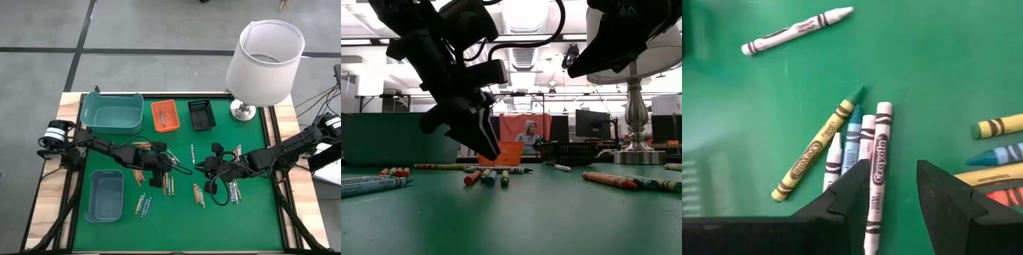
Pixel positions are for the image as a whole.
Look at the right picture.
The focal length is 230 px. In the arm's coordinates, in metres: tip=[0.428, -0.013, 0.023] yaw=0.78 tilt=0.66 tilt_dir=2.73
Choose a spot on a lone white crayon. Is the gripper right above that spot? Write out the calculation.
Lone white crayon: pixel (797, 32)
Where the gripper would land: (902, 173)
Error right in the image ≈ -0.073 m
Error up in the image ≈ 0.104 m
Image right, in the arm's axes = (cos(yaw), sin(yaw)) = (cos(0.78), sin(0.78)) = (0.711, 0.703)
Image up, in the arm's axes = (-sin(yaw), cos(yaw)) = (-0.703, 0.711)
Move = error right × image right + error up × image up = -0.073 × (0.711, 0.703) + 0.104 × (-0.703, 0.711) = (-0.125, 0.023) m
New position = tip + move = (0.428, -0.013) + (-0.125, 0.023) = (0.303, 0.010) m
Distance to move = √((-0.125)² + 0.023²) = 0.127 m
Lined up (within 0.02 m)? 0.127 ≥ 0.02, so no
